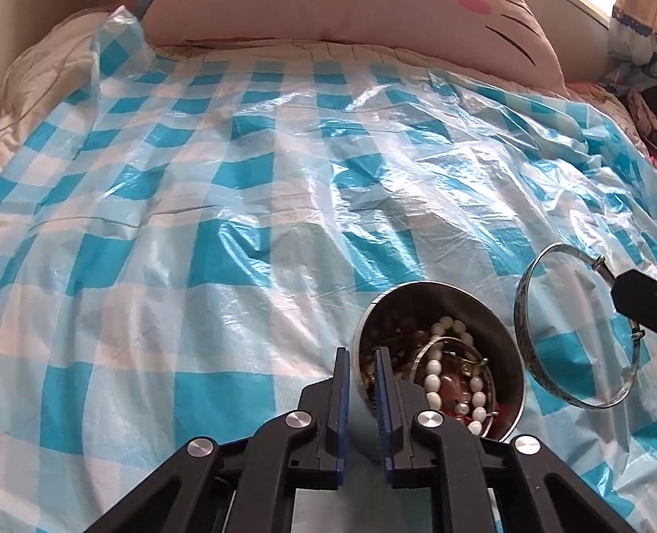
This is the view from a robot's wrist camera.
range to the point at (298, 281): 8.0 inches.
distance from camera to the point at (438, 11): 20.4 inches.
the blue-and-white checked plastic sheet @ (255, 174) depth estimate: 10.8 inches.
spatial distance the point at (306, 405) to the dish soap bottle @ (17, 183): Not in view.
